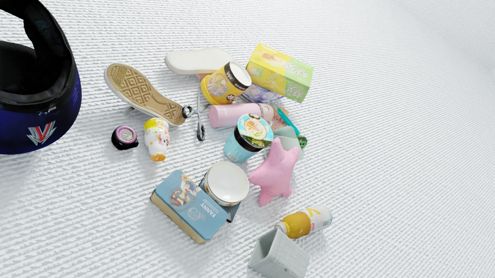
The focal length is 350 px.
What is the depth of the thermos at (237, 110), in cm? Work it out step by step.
Edge pixels: (208, 117), (273, 110)
Physical size parallel to the image plane ≈ 19.8 cm
Size in pixels = √((273 − 208)² + (117 − 110)²) = 65 px
Depth = focal length × physical size / size in pixels = 350 × 19.8 / 65 = 106.6 cm
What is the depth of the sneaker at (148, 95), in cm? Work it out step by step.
Edge pixels: (107, 66), (178, 125)
Physical size parallel to the image plane ≈ 24.1 cm
Size in pixels = √((178 − 107)² + (125 − 66)²) = 92 px
Depth = focal length × physical size / size in pixels = 350 × 24.1 / 92 = 91.7 cm
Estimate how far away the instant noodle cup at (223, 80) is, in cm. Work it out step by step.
Edge pixels: (206, 98), (247, 72)
Physical size parallel to the image plane ≈ 14.9 cm
Size in pixels = √((247 − 206)² + (98 − 72)²) = 49 px
Depth = focal length × physical size / size in pixels = 350 × 14.9 / 49 = 106.4 cm
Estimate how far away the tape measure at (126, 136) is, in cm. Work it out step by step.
Edge pixels: (111, 139), (137, 140)
Physical size parallel to the image plane ≈ 6.3 cm
Size in pixels = √((137 − 111)² + (140 − 139)²) = 26 px
Depth = focal length × physical size / size in pixels = 350 × 6.3 / 26 = 84.8 cm
